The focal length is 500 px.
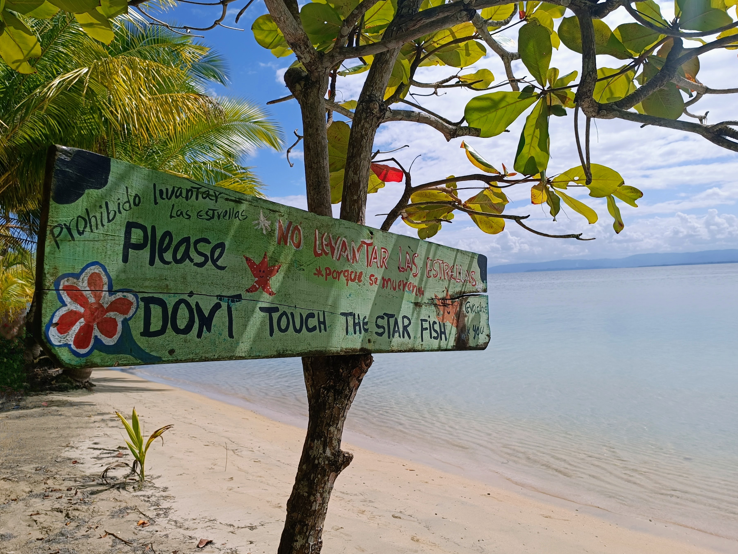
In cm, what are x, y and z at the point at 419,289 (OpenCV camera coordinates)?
(12, 3, 118)

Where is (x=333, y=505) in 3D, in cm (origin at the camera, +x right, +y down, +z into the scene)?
(-28, 178, 398)

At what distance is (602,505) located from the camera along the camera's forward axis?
5.31m

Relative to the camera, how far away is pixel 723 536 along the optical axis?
4.69 meters

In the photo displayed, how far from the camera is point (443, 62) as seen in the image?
146 cm

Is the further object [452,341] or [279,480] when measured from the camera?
[279,480]

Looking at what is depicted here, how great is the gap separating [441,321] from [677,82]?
2.41ft

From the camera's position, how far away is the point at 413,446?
7.43m

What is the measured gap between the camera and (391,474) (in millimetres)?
5550

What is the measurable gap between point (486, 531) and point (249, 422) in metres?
5.01

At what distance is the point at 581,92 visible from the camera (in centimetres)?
98

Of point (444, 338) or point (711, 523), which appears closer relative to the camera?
point (444, 338)

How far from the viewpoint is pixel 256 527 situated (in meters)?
3.07

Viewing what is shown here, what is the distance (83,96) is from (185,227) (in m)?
5.84

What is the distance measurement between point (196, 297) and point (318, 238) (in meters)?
0.27

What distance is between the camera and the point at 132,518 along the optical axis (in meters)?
3.01

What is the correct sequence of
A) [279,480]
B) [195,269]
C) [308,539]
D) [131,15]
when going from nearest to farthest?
[195,269] < [308,539] < [279,480] < [131,15]

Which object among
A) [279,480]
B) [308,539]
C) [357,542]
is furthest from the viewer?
[279,480]

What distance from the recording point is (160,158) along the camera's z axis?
710cm

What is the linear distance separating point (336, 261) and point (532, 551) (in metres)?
3.44

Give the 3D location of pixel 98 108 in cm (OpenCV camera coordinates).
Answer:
(-315, -197, 574)

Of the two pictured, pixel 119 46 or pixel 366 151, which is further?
pixel 119 46

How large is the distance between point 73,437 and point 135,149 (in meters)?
3.83
